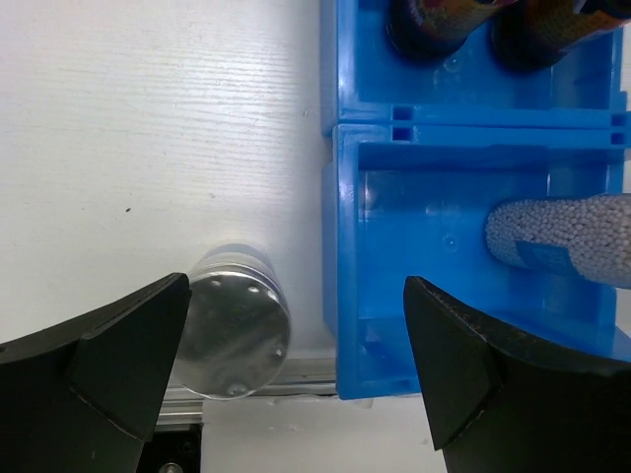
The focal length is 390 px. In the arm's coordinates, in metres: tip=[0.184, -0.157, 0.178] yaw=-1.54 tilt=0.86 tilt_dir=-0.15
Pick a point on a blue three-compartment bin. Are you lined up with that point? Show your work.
Blue three-compartment bin: at (450, 138)
Where the gripper would land if lowered vertically: (260, 251)
Error right in the image ≈ 0.095 m
Error up in the image ≈ 0.070 m
Image right, in the arm's axes = (cos(yaw), sin(yaw)) = (cos(-1.54), sin(-1.54)) = (0.031, -1.000)
Image up, in the arm's axes = (-sin(yaw), cos(yaw)) = (1.000, 0.031)
Move = error right * image right + error up * image up = 0.095 * (0.031, -1.000) + 0.070 * (1.000, 0.031) = (0.073, -0.093) m
Target = tip + move = (0.184, -0.157) + (0.073, -0.093) = (0.257, -0.250) m
Length of the move = sqrt(0.073^2 + (-0.093)^2) = 0.118 m
Lined up (within 0.02 m)? 0.118 >= 0.02, so no
